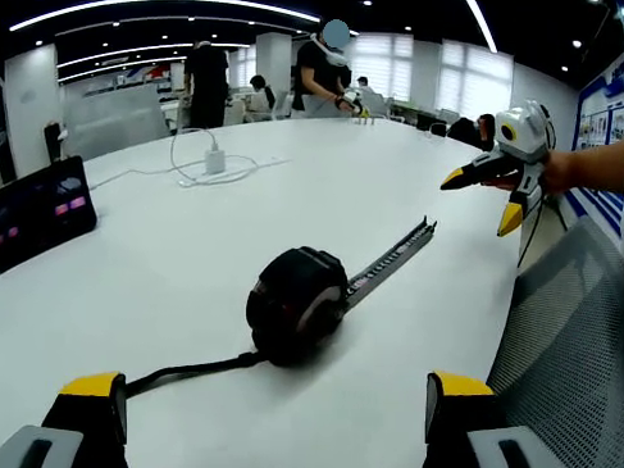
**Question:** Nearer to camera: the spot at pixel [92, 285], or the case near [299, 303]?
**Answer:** the case near [299, 303]

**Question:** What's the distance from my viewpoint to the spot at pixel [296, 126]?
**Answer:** 120 cm

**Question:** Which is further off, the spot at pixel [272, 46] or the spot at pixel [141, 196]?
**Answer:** the spot at pixel [272, 46]

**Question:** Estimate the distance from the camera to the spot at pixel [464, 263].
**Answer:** 36 cm

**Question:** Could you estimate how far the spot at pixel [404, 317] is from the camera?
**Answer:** 27 cm

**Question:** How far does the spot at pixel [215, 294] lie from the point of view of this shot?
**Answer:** 27 cm

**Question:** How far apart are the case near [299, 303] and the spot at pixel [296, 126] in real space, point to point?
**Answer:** 116 cm

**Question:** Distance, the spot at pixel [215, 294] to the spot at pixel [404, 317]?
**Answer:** 20 cm

